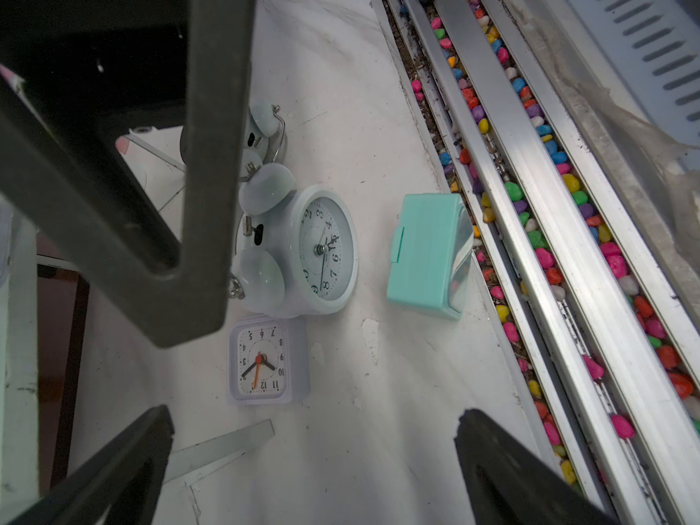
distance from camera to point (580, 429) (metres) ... 0.192
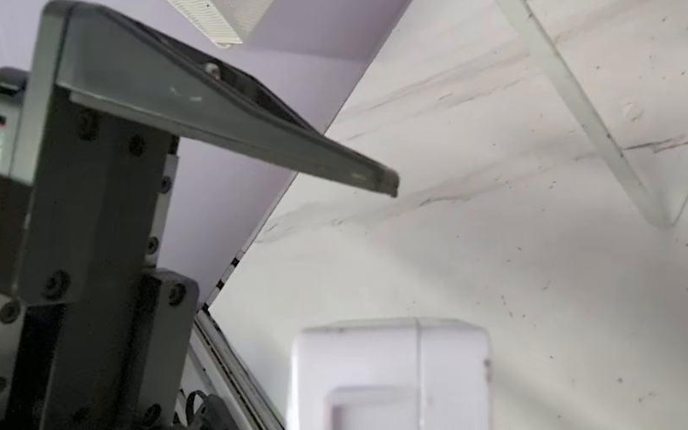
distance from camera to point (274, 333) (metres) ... 0.508
